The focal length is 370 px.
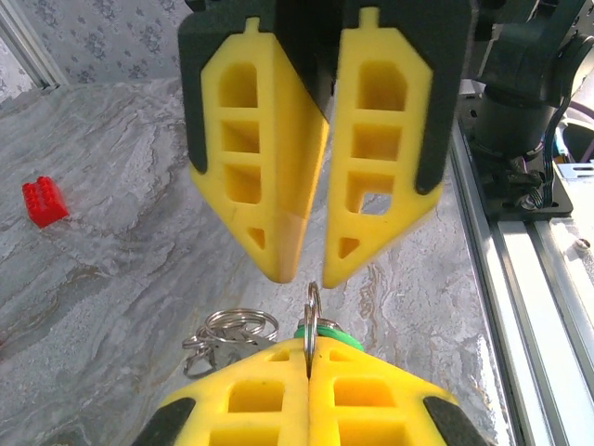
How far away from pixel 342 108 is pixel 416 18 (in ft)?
0.074

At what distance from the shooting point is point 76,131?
0.533 meters

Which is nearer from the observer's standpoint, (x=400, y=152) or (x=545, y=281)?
(x=400, y=152)

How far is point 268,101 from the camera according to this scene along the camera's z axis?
87mm

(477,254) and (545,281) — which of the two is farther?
(477,254)

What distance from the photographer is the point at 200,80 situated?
9.0 cm

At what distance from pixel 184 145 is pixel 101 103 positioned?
8.95 inches

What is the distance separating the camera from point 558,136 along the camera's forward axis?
0.385 m

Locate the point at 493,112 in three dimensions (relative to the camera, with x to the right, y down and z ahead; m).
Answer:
(0.177, -0.102, 0.333)

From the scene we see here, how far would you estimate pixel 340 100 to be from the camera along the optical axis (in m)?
0.081

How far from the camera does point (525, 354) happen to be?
24.4cm

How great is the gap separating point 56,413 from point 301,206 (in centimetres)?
27.2

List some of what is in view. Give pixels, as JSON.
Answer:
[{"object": "green key", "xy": [332, 333]}]

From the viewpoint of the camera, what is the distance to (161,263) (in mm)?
342

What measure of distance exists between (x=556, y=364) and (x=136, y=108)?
59.1cm

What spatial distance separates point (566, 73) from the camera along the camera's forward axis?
0.883ft

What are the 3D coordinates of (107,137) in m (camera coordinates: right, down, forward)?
(-0.273, -0.120, 0.508)

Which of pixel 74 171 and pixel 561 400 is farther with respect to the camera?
pixel 74 171
